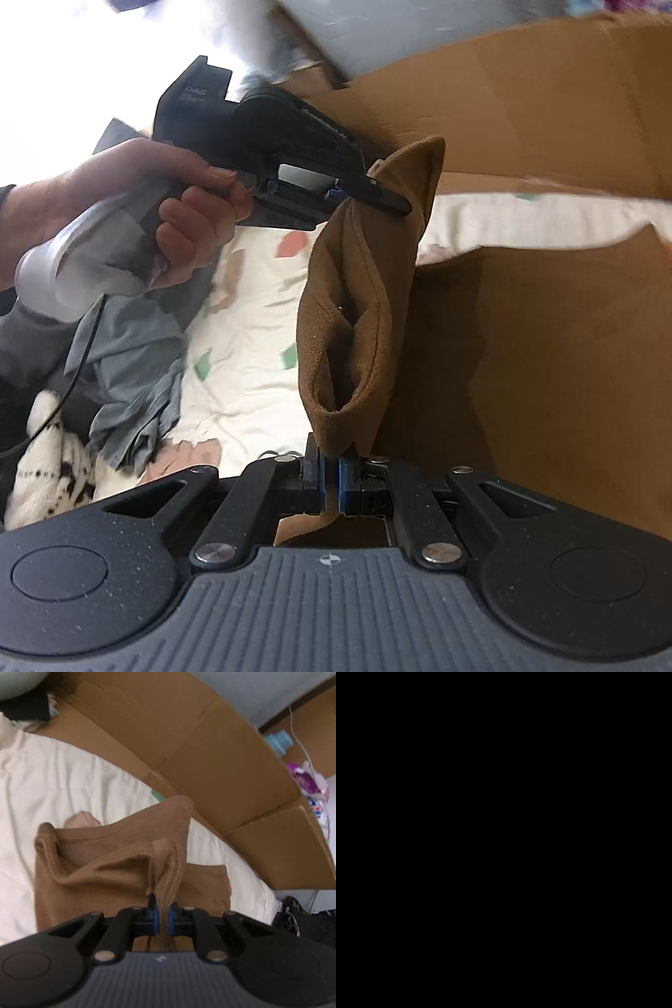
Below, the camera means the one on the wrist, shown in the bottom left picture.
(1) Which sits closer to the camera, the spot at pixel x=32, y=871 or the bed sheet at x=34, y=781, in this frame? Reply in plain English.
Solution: In the depth comparison of the spot at pixel x=32, y=871 and the bed sheet at x=34, y=781, the closer one is the spot at pixel x=32, y=871.
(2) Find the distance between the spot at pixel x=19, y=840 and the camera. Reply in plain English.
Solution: The scene depth at the spot at pixel x=19, y=840 is 8.4 inches.
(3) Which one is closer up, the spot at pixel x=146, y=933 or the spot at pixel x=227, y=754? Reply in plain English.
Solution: Measured from the camera, the closer of the spot at pixel x=146, y=933 and the spot at pixel x=227, y=754 is the spot at pixel x=146, y=933.
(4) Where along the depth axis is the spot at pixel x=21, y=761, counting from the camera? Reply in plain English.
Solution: From the lens, the spot at pixel x=21, y=761 is about 9.4 inches away.
